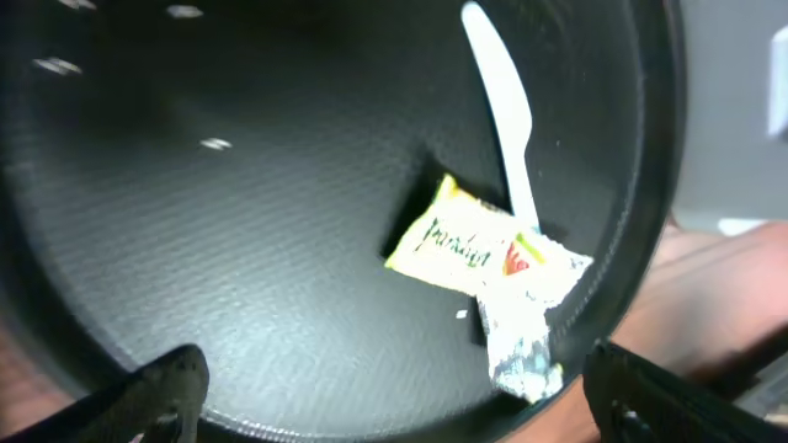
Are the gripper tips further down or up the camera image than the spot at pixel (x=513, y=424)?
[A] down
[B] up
[B]

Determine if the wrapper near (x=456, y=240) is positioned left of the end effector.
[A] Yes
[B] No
[B]

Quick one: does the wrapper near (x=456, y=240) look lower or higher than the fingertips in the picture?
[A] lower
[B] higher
[B]

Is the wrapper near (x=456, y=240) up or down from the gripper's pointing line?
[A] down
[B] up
[A]

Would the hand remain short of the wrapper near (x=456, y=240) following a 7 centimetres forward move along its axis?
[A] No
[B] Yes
[B]

